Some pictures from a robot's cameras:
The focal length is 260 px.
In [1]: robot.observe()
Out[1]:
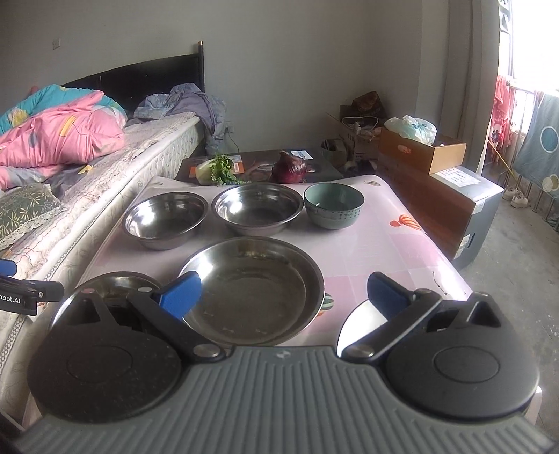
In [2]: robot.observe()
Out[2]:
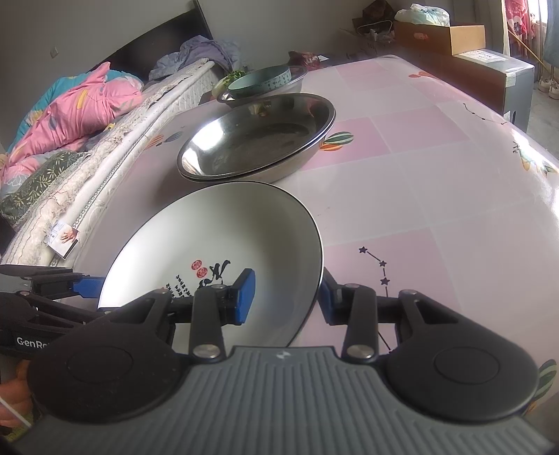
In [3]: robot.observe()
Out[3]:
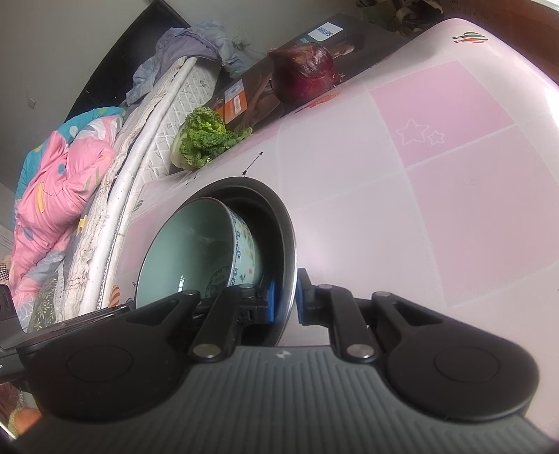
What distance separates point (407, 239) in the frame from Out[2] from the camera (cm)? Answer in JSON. {"result_cm": 17.4}
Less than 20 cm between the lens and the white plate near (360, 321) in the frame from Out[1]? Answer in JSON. {"result": false}
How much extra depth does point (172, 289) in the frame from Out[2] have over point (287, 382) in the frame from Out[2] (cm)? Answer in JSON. {"result_cm": 13.4}
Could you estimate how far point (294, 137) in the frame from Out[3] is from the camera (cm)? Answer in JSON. {"result_cm": 25.3}
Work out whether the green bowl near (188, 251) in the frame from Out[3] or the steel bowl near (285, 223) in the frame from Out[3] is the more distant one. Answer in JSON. {"result": "green bowl"}
